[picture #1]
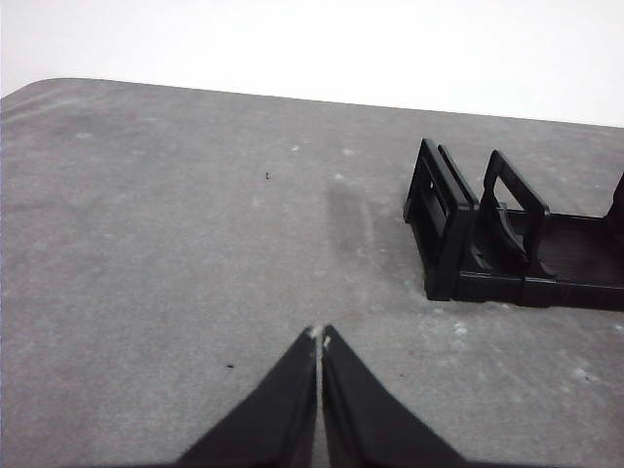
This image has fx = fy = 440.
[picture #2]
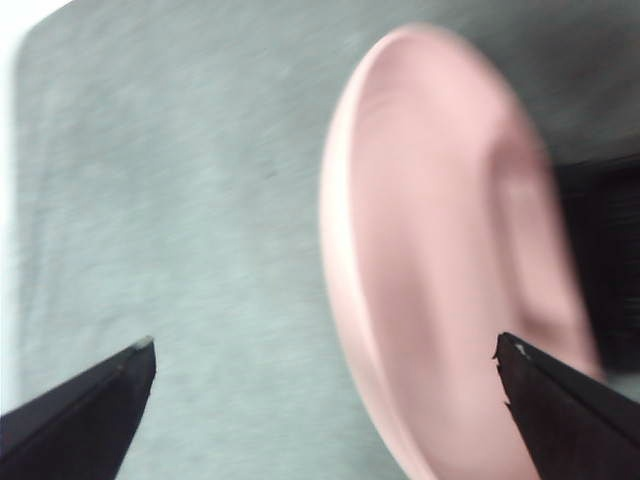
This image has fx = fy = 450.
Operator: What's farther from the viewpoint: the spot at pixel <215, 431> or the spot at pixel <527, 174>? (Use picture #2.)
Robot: The spot at pixel <215, 431>.
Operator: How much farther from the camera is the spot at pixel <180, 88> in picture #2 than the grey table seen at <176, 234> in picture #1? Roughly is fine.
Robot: 0.09 metres.
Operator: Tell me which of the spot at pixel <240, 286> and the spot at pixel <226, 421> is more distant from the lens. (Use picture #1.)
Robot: The spot at pixel <240, 286>.
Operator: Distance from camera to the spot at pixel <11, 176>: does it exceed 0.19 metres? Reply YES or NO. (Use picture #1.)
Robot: YES.
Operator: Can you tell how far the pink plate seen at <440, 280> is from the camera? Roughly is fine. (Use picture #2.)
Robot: About 0.22 metres.
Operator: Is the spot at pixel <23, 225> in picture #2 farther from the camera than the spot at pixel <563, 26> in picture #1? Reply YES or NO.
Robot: NO.
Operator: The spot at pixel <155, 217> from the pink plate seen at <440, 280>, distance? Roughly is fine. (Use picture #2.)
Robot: About 0.31 metres.
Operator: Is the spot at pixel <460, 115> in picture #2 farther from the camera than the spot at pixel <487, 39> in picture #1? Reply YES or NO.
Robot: NO.
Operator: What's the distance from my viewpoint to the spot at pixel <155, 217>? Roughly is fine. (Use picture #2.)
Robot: About 0.44 metres.
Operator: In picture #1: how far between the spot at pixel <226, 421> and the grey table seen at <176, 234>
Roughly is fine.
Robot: About 0.30 metres.
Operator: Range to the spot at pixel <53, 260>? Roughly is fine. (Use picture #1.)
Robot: About 0.32 metres.
